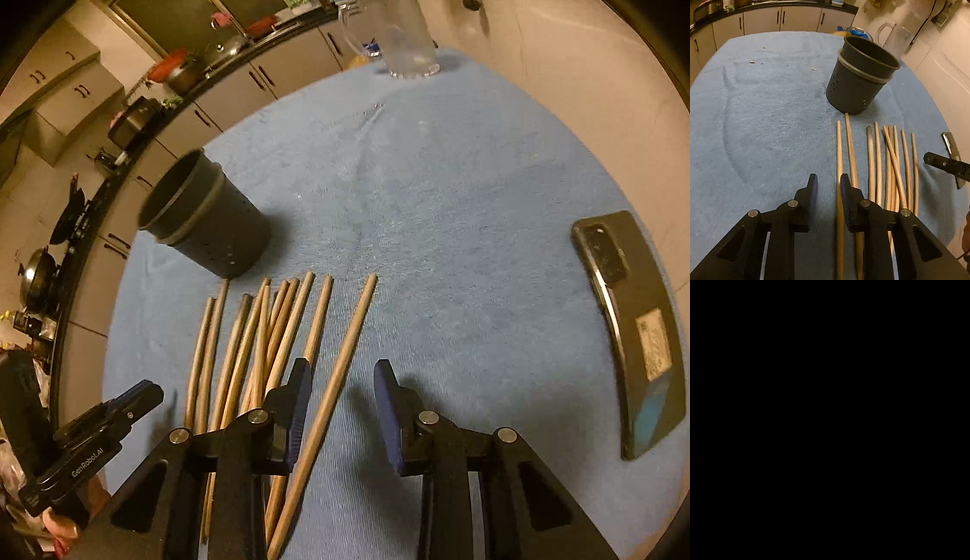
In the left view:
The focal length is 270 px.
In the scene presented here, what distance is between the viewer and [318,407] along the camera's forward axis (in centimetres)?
15.6

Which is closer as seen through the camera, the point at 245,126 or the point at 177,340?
the point at 177,340

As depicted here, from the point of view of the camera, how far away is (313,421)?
0.154m

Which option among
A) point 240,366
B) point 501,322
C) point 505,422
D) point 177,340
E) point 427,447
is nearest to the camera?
point 427,447

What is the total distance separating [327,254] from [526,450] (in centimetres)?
17.5

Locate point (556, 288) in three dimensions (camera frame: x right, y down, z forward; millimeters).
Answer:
(132, -6, 122)

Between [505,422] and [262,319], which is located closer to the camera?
[505,422]

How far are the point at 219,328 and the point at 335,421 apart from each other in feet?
0.439

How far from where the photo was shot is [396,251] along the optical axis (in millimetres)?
176

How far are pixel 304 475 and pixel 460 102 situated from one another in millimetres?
368

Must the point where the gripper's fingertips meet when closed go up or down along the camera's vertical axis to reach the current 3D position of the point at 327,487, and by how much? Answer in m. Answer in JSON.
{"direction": "down", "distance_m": 0.079}

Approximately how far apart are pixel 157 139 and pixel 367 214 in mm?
1631

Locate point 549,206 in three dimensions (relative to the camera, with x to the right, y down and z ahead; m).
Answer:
(0.152, -0.066, 0.139)

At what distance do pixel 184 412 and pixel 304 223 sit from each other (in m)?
0.207

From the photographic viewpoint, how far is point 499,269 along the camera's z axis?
143mm

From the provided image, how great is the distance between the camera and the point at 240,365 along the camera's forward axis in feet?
0.614

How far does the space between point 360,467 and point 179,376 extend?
0.191 meters

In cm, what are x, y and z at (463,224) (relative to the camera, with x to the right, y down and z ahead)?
(8.4, -5.0, 16.2)

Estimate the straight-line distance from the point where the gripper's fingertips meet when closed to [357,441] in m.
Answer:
0.049

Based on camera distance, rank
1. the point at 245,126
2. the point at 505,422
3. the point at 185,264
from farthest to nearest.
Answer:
the point at 245,126 → the point at 185,264 → the point at 505,422

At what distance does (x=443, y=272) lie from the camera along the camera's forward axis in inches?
6.17

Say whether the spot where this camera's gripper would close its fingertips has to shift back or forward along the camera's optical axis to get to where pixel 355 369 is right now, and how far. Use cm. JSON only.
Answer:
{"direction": "forward", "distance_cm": 2.8}

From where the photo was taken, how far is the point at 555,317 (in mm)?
117

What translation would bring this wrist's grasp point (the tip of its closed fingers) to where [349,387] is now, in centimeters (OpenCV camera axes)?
(0.4, 1.8, 2.5)

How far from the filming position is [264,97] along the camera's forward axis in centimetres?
102.8

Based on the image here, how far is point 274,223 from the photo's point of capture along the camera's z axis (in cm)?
23.7
